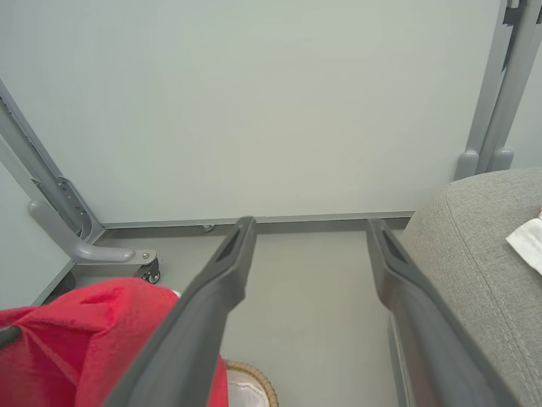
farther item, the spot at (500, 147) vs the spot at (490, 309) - The spot at (500, 147).
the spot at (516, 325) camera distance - 176 millimetres.
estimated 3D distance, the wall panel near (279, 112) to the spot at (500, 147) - 455 millimetres.
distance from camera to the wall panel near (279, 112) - 553 millimetres.
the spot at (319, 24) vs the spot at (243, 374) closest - The spot at (243, 374).
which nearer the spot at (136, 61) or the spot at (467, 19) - The spot at (467, 19).
